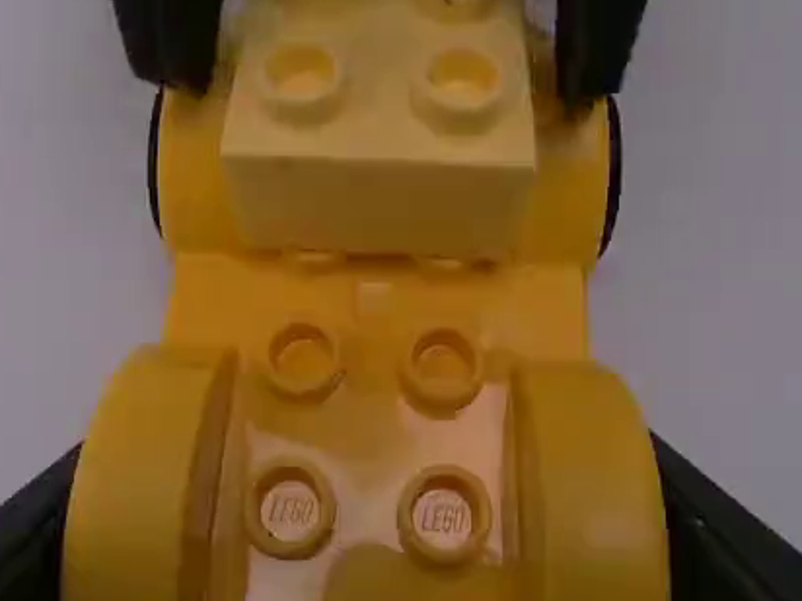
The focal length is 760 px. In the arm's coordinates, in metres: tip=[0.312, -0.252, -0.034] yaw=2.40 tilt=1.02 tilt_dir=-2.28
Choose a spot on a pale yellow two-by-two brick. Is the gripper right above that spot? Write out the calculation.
Pale yellow two-by-two brick: at (380, 189)
Going straight down, the gripper lands at: (367, 469)
Gap right in the image ~ 0.003 m
Gap up in the image ~ 0.025 m
Image right, in the arm's axes = (cos(yaw), sin(yaw)) = (cos(2.40), sin(2.40)) = (-0.737, 0.675)
Image up, in the arm's axes = (-sin(yaw), cos(yaw)) = (-0.675, -0.737)
Move = gap right * image right + gap up * image up = 0.003 * (-0.737, 0.675) + 0.025 * (-0.675, -0.737) = (-0.019, -0.016) m
New position = tip + move = (0.312, -0.252) + (-0.019, -0.016) = (0.293, -0.268) m
Length of the move = sqrt((-0.019)**2 + (-0.016)**2) = 0.025 m
Lined up (within 0.02 m)? 0.025 >= 0.02, so no
